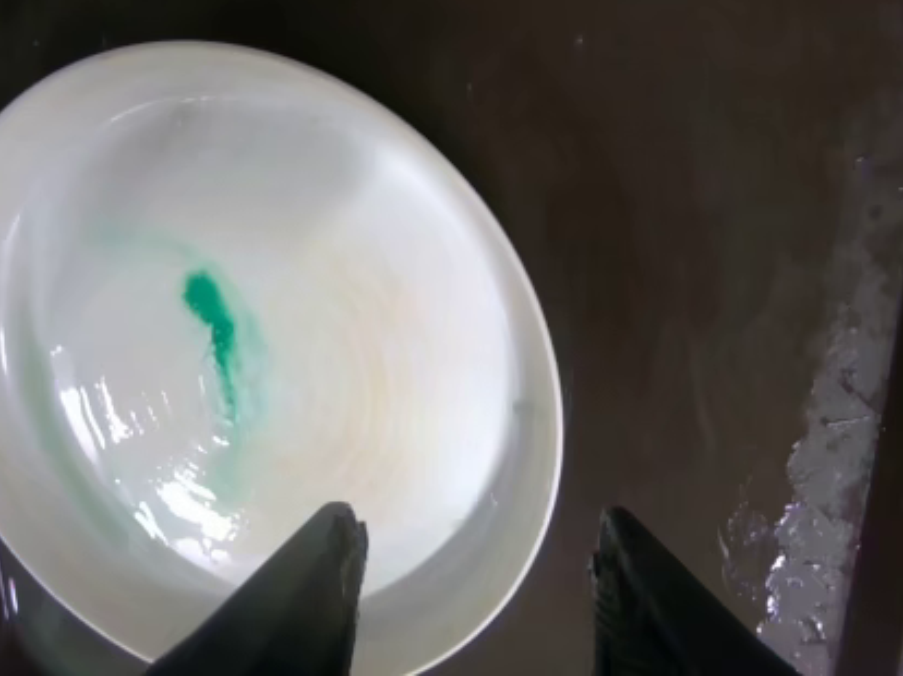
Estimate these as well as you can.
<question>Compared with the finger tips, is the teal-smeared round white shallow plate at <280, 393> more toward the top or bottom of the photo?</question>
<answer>top</answer>
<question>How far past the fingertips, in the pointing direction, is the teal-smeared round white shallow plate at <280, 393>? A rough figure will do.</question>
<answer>4 in</answer>
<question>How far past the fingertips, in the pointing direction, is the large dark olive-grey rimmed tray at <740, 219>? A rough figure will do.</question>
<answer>4 in</answer>
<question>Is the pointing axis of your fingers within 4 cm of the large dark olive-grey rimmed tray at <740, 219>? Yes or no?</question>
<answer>no</answer>
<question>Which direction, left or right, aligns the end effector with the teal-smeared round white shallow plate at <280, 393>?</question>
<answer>left</answer>
